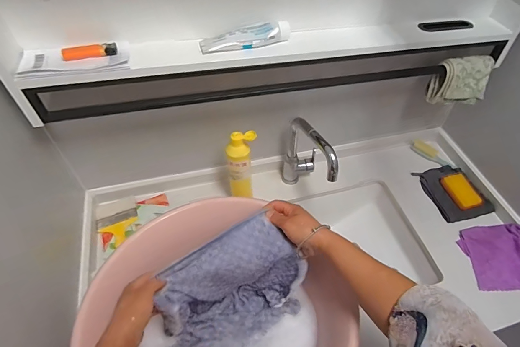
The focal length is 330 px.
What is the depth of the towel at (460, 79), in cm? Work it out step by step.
Edges: (429, 80), (488, 80)
Real size ≈ 14.2 cm
Size in pixels = 488 - 429 = 59 px
Depth = focal length * real size / size in pixels = 330 * 14.2 / 59 = 79.4 cm
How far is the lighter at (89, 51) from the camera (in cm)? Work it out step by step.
Edges: (61, 55), (117, 48)
Real size ≈ 9.3 cm
Size in pixels = sqrt((117 - 61)^2 + (55 - 48)^2) = 56 px
Depth = focal length * real size / size in pixels = 330 * 9.3 / 56 = 54.8 cm
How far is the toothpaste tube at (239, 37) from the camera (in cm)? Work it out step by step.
Edges: (200, 47), (290, 29)
Real size ≈ 16.8 cm
Size in pixels = sqrt((290 - 200)^2 + (47 - 29)^2) = 92 px
Depth = focal length * real size / size in pixels = 330 * 16.8 / 92 = 60.3 cm
